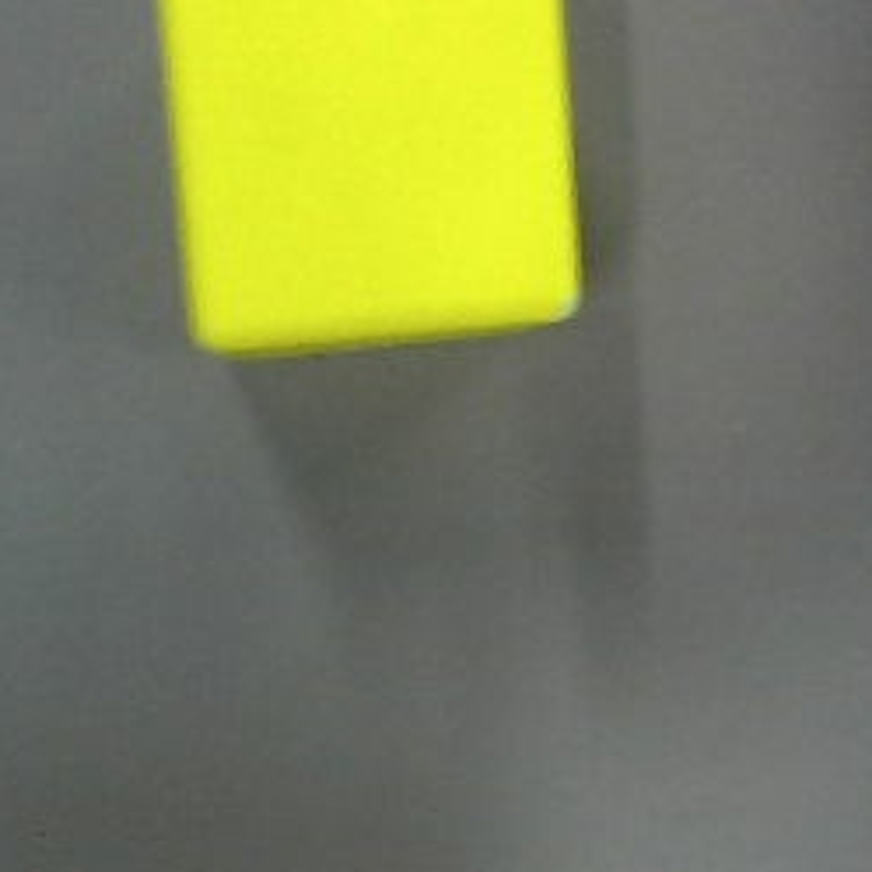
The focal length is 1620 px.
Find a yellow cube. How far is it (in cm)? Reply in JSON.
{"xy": [369, 75], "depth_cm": 19.8}
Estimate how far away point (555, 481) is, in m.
0.255
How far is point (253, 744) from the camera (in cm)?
25.9
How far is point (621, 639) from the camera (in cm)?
26.0
